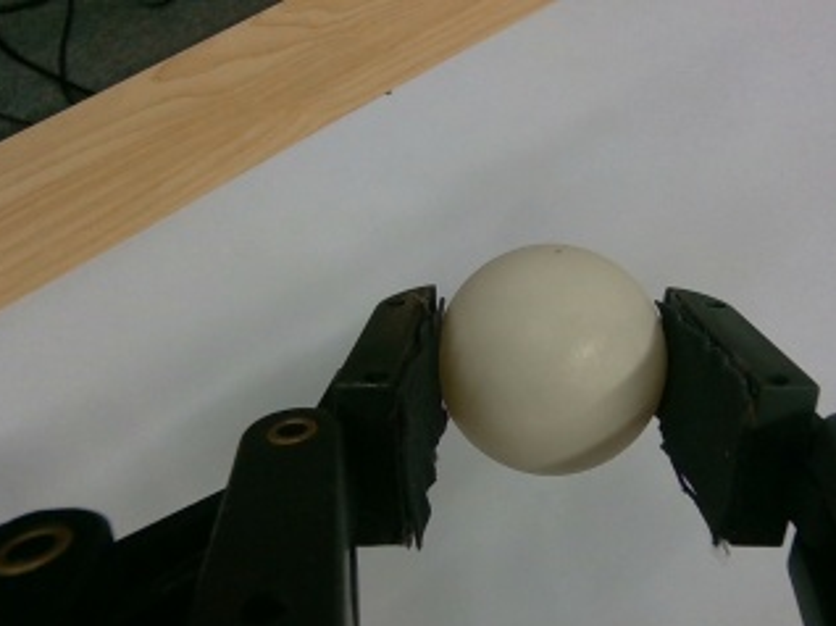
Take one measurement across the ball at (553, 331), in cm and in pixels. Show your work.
Physical size ≈ 3.5 cm
Edges: (553, 245), (553, 472)
Size in the image = 472 − 245 = 227 px
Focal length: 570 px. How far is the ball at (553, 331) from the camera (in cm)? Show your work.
Distance from the camera = focal length × physical size / size in the image = 570 × 3.5 / 227 = 8.8 cm
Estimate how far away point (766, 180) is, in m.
0.236
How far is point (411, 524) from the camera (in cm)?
7.6
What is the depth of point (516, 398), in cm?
8.8
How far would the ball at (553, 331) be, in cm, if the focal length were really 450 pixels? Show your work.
Distance from the camera = focal length × physical size / size in the image = 450 × 3.5 / 227 = 6.9 cm
